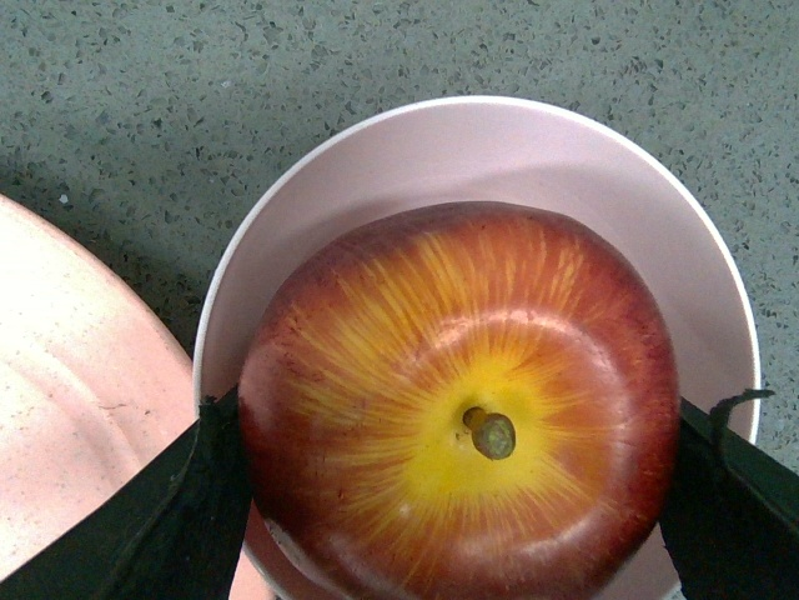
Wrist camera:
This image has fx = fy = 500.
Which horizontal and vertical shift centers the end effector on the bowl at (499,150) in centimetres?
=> right: 1.3cm and up: 4.1cm
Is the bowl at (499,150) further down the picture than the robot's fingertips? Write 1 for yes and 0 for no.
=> 0
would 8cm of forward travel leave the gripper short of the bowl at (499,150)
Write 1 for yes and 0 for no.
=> 0
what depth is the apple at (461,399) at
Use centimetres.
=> 7.1cm
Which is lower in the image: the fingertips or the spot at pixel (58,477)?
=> the spot at pixel (58,477)
